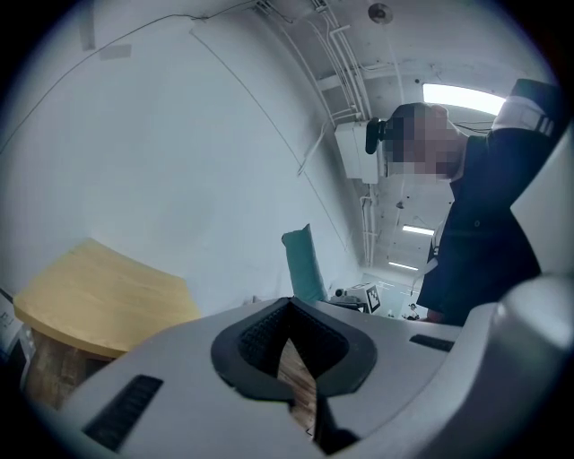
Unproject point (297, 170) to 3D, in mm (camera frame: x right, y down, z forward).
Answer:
(115, -634, 1381)

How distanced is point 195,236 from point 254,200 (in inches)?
20.21

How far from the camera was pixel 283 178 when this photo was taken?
1.262 m

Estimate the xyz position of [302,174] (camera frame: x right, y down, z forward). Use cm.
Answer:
(18.1, -62.7, 145.9)

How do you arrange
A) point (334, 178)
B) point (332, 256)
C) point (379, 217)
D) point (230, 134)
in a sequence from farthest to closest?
point (379, 217), point (332, 256), point (334, 178), point (230, 134)

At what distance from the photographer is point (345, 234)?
9.613 ft

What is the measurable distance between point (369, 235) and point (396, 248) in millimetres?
2607

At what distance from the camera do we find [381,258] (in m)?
5.443

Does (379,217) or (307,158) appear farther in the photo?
(379,217)

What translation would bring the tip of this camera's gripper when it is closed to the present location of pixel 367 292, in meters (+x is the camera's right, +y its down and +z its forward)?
(0.164, 0.081, 0.139)

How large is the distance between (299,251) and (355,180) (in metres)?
2.880

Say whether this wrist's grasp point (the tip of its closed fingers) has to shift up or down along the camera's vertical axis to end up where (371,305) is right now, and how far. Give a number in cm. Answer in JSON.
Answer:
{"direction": "down", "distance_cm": 10.8}

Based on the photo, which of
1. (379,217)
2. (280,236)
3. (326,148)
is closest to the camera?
(280,236)

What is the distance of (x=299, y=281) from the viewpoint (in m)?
0.245

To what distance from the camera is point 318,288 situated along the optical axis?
236 mm

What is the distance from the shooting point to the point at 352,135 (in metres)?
1.410

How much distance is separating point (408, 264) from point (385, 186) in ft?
13.260

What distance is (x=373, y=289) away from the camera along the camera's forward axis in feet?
0.859

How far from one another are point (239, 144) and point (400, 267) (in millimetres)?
6884

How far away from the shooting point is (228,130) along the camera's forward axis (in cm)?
77.7

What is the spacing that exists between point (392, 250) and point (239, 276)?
19.724 feet

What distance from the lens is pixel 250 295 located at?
1186 millimetres

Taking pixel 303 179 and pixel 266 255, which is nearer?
pixel 266 255

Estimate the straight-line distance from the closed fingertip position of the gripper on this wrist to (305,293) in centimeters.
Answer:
14.3

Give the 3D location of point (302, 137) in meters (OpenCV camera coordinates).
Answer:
(0.180, -1.037, 1.343)

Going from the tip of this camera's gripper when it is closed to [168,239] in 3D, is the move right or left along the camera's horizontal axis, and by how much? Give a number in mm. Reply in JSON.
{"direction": "left", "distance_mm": 704}

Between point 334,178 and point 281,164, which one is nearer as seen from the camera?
point 281,164
